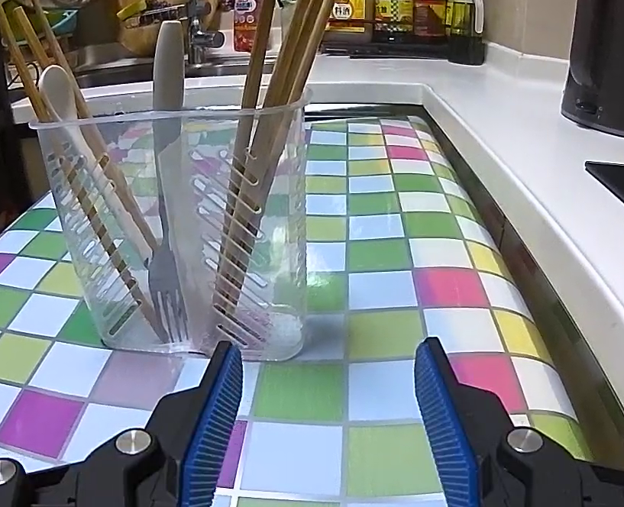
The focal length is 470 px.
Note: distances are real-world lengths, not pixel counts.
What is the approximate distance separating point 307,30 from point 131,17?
1053mm

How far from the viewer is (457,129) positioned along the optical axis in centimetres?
55.5

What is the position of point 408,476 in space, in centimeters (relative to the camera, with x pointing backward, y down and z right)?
(-20.4, 10.7, 4.5)

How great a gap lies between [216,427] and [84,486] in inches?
1.33

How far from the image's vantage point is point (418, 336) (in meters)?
0.289

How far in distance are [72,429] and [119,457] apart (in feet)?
0.650

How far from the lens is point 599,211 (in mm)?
327

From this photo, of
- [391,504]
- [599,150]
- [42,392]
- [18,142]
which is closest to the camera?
[391,504]

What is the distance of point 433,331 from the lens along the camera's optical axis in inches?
11.46

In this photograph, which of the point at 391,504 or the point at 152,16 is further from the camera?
the point at 152,16

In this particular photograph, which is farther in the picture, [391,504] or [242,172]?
[242,172]

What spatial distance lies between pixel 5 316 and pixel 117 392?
135 mm

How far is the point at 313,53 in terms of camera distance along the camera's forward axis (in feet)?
0.671

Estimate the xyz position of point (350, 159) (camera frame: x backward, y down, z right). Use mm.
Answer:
(-558, -113, 46)

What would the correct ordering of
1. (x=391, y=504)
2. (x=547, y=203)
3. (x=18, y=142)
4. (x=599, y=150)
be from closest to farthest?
1. (x=391, y=504)
2. (x=547, y=203)
3. (x=599, y=150)
4. (x=18, y=142)

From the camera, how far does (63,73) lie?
0.225 meters

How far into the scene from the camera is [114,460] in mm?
71

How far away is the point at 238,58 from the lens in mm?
1160

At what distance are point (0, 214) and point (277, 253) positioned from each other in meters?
0.920

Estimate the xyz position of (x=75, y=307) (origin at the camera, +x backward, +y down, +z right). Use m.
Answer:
(-0.322, 0.042, -0.179)

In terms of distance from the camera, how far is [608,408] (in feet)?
0.758

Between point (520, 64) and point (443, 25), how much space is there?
0.342 metres
